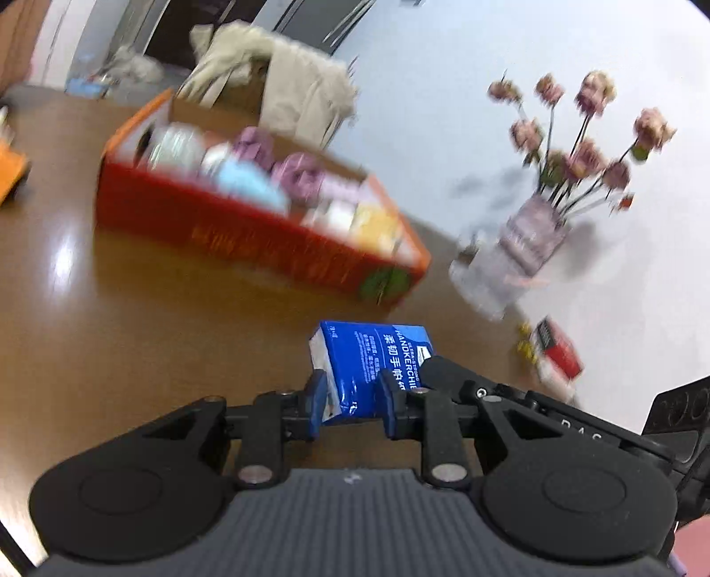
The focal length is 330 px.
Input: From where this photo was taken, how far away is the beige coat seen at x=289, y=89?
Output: around 86.8 centimeters
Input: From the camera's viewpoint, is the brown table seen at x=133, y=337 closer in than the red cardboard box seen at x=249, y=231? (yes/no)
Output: yes
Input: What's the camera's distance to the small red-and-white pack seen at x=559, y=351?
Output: around 54.3 centimeters
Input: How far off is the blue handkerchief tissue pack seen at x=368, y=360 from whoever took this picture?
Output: around 16.8 centimeters
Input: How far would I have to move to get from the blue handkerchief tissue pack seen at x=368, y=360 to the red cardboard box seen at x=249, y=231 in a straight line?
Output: around 15.4 centimeters
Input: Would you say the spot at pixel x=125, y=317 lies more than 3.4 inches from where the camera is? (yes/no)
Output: yes
